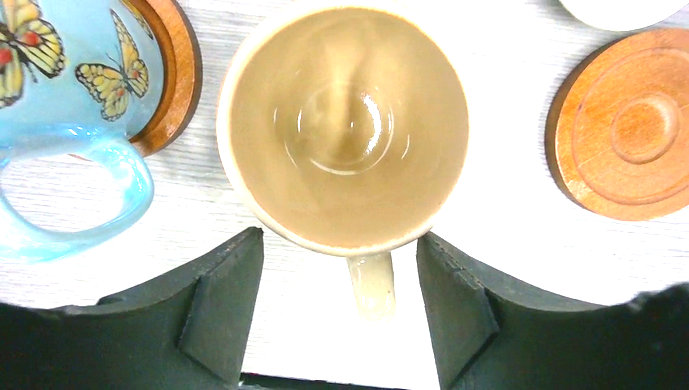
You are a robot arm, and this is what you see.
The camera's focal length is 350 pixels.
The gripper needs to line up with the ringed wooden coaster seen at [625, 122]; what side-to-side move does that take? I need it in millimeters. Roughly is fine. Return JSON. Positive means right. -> {"right_mm": 167}
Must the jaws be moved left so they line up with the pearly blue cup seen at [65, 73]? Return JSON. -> {"estimate": true}
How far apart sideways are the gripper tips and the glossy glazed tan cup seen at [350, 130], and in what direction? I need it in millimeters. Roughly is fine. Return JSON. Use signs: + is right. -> {"right_mm": 5}
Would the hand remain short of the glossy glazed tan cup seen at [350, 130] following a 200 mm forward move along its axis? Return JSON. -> {"estimate": false}
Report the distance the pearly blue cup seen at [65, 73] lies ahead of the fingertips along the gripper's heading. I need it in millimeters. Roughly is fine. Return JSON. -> {"estimate_mm": 27}
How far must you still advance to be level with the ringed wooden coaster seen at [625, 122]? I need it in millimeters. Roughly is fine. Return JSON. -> {"estimate_mm": 81}
